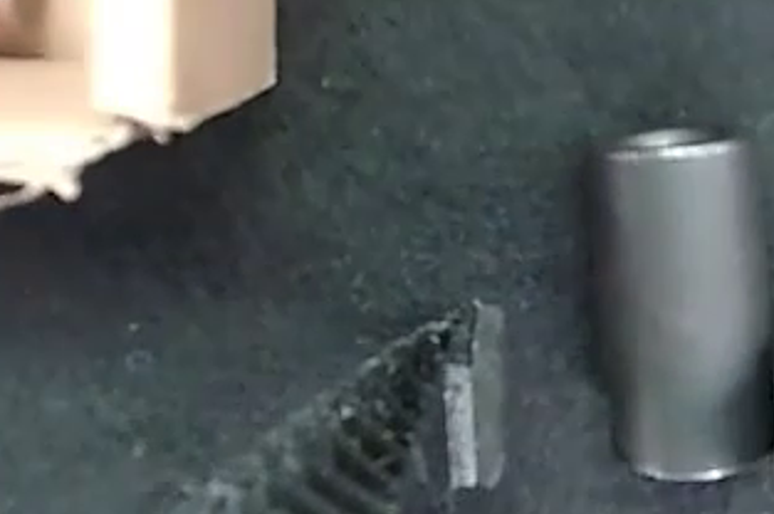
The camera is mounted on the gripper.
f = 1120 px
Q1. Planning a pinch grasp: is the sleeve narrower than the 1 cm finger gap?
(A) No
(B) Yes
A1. (A)

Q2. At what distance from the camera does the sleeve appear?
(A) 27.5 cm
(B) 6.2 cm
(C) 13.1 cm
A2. (C)

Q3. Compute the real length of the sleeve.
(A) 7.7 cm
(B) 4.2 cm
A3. (B)

